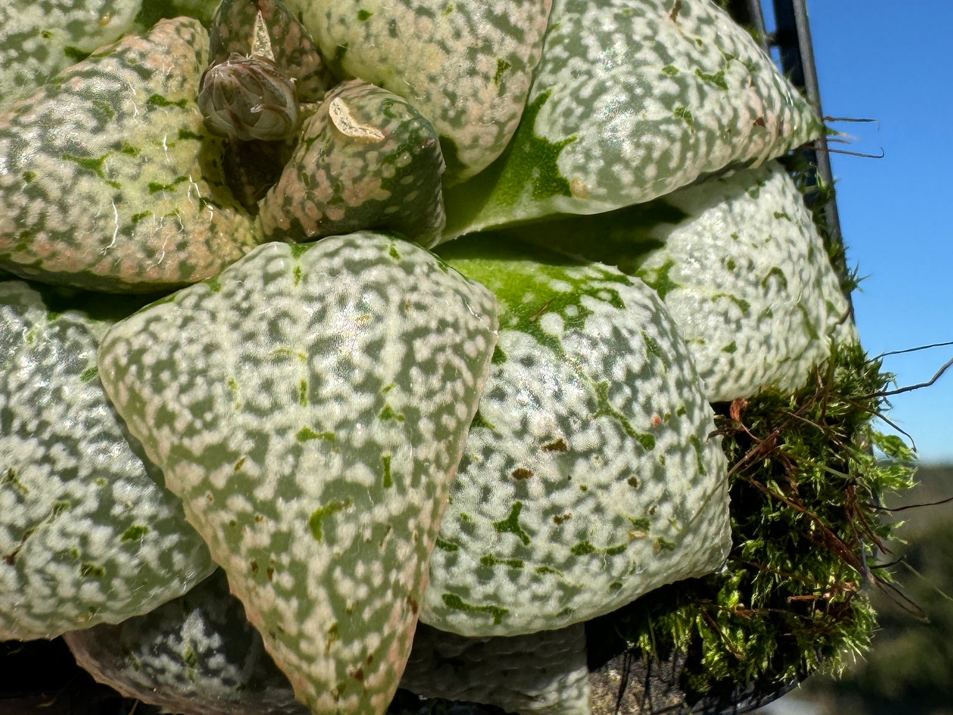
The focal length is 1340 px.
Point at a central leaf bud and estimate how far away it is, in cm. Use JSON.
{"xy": [248, 101], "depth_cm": 7.9}
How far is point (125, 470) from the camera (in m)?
0.080
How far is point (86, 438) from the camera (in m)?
0.080
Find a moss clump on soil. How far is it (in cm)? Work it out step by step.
Pixel: (787, 538)
Edges: (704, 692), (880, 365)
Size in the image = √((880 − 704)² + (692 − 365)²) = 371 px
Physical size ≈ 2.9 cm
Distance = focal length × physical size ÷ size in the image = 1340 × 2.9 ÷ 371 = 10.5 cm
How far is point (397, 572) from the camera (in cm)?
7.5
